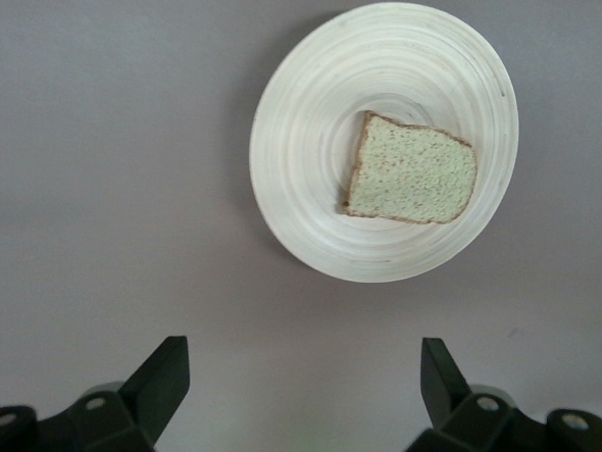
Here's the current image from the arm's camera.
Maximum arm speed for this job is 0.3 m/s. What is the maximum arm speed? The maximum arm speed is 0.3 m/s.
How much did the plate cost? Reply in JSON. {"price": null, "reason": "can't tell from the photo"}
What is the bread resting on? A round plate
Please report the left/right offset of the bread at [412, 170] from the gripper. The lateral offset of the bread at [412, 170] from the gripper fingertips is 10.4 cm right.
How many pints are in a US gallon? There are 8 US pints in a US gallon.
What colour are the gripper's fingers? The gripper's fingers are black.
